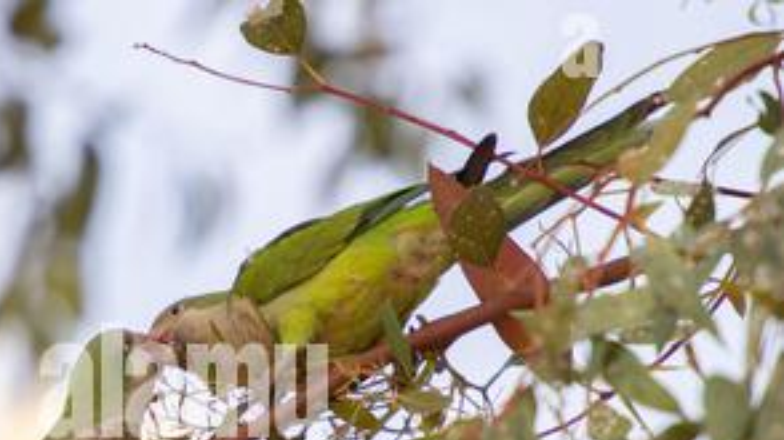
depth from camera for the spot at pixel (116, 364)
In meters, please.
1.804 meters

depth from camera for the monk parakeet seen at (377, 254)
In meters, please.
1.655 meters

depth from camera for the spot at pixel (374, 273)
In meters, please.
1.647 meters

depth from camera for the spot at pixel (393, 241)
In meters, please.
1.637 meters

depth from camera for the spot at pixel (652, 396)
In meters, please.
1.246 meters

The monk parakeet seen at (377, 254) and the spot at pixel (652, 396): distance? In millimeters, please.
427 millimeters

